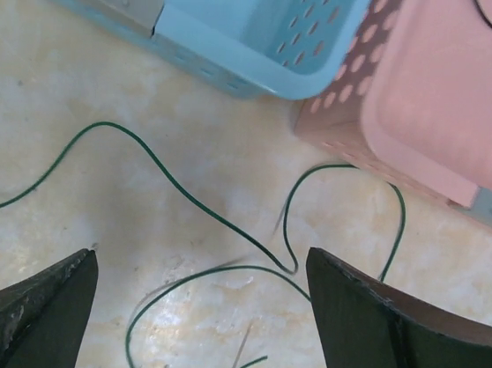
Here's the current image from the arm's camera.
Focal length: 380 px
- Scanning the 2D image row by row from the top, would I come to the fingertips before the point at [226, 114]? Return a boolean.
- False.
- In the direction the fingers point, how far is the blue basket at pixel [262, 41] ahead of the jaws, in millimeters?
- 129 mm along the approach axis.
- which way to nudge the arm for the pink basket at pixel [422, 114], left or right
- Pretty sure it's right.
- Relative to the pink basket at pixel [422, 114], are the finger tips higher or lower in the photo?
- The finger tips are lower in the photo.
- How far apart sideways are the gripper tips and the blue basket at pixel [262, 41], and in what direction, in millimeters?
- For the blue basket at pixel [262, 41]: 33 mm right.
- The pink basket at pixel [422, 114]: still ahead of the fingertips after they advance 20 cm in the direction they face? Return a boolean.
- False
